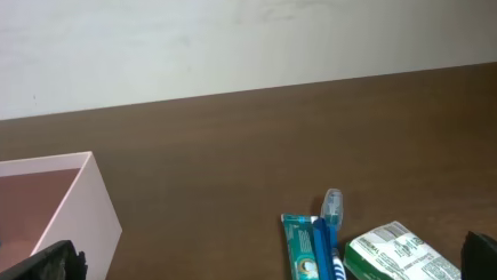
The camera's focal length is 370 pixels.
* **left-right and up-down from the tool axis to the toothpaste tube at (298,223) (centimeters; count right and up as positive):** [+4, -15]
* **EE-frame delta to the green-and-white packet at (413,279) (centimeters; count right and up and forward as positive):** [+10, -12, +11]
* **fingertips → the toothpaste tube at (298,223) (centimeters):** 25
